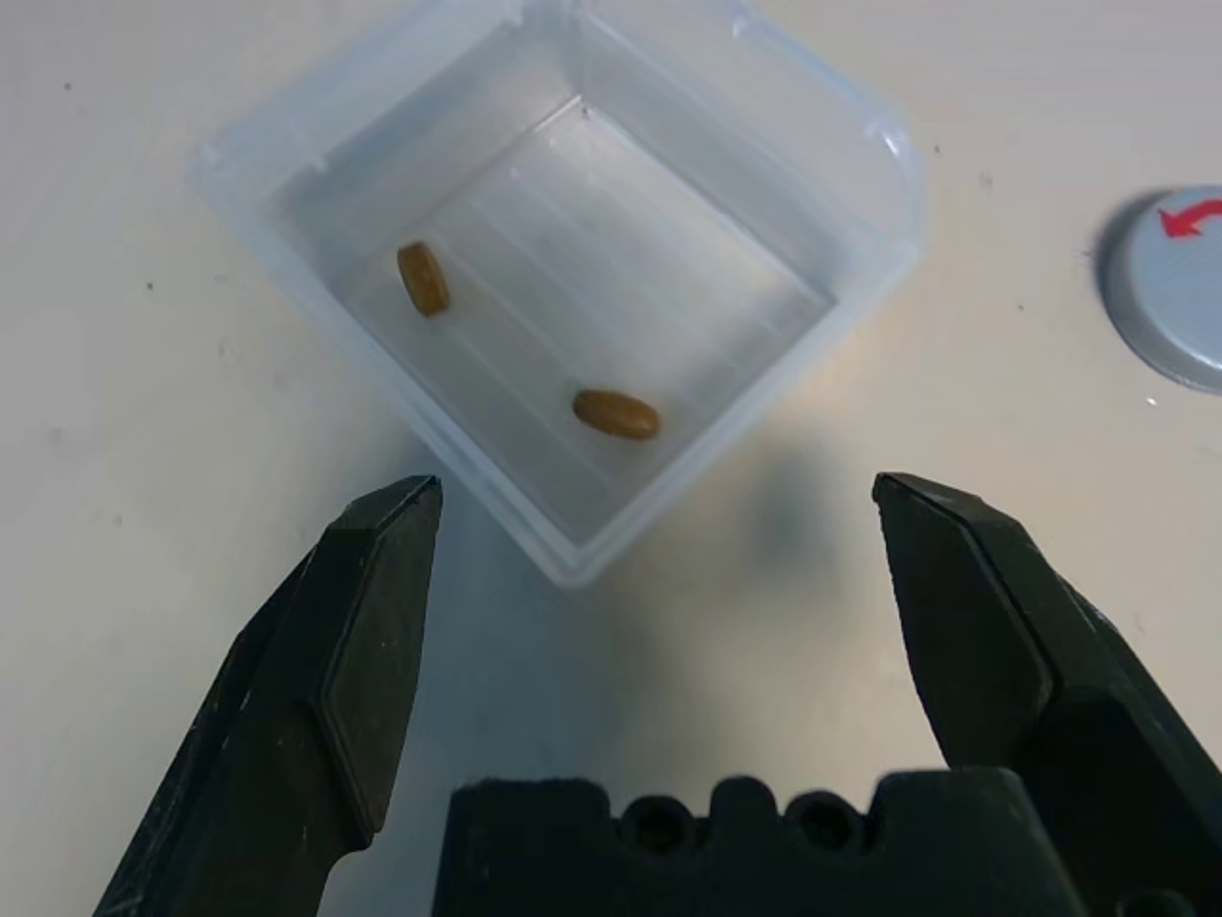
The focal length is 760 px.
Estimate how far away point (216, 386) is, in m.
0.187
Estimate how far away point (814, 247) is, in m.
0.187
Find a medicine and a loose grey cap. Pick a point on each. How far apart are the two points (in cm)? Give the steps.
Medicine: pixel (615, 413), depth ≈ 17.1 cm
Loose grey cap: pixel (1173, 287), depth ≈ 17.2 cm
Difference in the image plane ≈ 13.2 cm
Depth difference = 17.2 - 17.1 = 0.1 cm
Straight-line distance = √(difference in the image plane² + depth difference²) = √(13.2² + 0.1²) = 13.2 cm
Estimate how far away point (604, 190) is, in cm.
20.2
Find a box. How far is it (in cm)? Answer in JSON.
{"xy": [571, 287], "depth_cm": 19.3}
